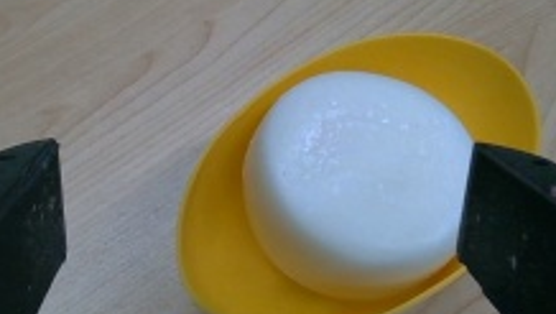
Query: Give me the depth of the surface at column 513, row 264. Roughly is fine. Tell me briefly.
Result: It's roughly 3 in from the lens.
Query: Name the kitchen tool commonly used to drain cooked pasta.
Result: A colander
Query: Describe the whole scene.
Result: A smooth, rounded white object, possibly a bar of soap, sits in a yellow oval dish. The dish rests on a light surface with a wood-grain pattern. Two dark gripper fingers reach in from the left and right edges of the view.
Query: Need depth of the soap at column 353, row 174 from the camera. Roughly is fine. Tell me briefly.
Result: Depth: 6 in.
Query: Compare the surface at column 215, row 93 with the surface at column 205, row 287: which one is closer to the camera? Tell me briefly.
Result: The surface at column 205, row 287 is closer.
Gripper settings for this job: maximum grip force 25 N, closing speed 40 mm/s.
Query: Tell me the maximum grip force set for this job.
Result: The maximum grip force is 25 N.
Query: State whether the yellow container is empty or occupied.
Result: Occupied
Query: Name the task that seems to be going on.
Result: Picking up or placing an object
